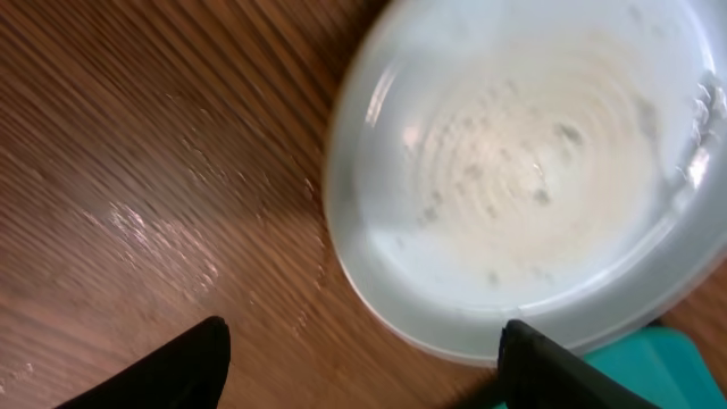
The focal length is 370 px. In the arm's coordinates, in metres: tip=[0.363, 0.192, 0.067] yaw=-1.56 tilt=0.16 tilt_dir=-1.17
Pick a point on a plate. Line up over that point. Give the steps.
Plate: pixel (523, 170)
Spot straight below the gripper: (340, 218)
Offset right in the picture ~ 0.083 m
Offset up in the picture ~ 0.019 m
Picture right, in the arm's axes = (cos(yaw), sin(yaw)) = (cos(-1.56), sin(-1.56)) = (0.011, -1.000)
Picture up, in the arm's axes = (-sin(yaw), cos(yaw)) = (1.000, 0.011)
Move = offset right * picture right + offset up * picture up = 0.083 * (0.011, -1.000) + 0.019 * (1.000, 0.011) = (0.020, -0.083) m
Target = tip + move = (0.363, 0.192) + (0.020, -0.083) = (0.383, 0.109) m
Distance to move = sqrt(0.020**2 + (-0.083)**2) = 0.085 m
Lined up before moving (within 0.02 m)? 0.085 >= 0.02, so no
